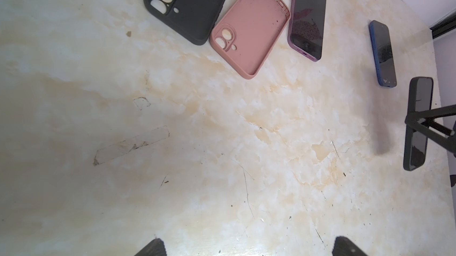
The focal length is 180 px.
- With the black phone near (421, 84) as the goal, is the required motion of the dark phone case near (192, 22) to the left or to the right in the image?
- Right.
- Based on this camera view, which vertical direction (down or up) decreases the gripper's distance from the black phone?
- Up.
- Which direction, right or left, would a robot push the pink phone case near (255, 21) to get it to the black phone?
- Right.
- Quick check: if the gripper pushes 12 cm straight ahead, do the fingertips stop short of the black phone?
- Yes.
